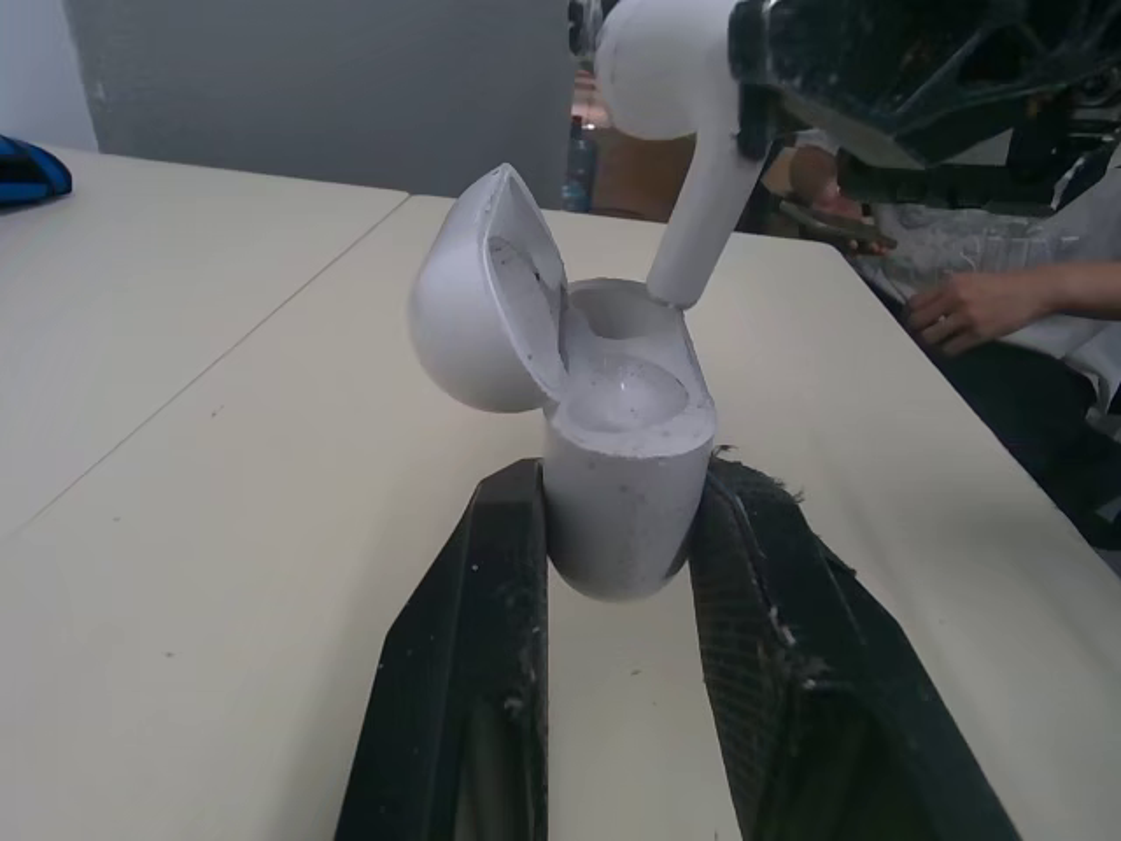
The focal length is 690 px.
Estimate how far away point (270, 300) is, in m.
0.417
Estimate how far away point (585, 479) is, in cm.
7.7
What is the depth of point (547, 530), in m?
0.085
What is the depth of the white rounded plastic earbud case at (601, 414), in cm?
8.4
